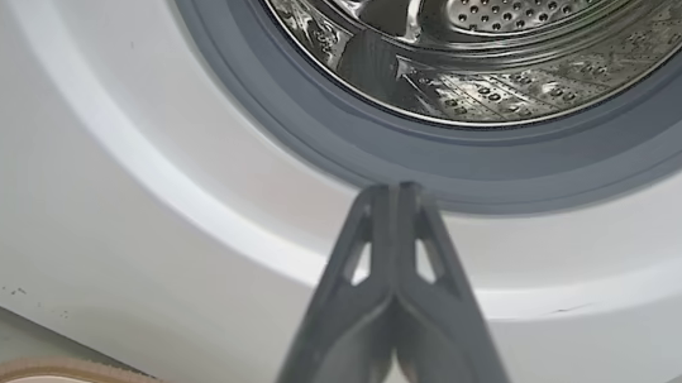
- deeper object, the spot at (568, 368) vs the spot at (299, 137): the spot at (568, 368)
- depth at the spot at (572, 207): 15.0 inches
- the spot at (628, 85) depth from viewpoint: 14.8 inches
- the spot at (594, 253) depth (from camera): 15.6 inches
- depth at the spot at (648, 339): 16.1 inches
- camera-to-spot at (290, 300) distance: 17.8 inches
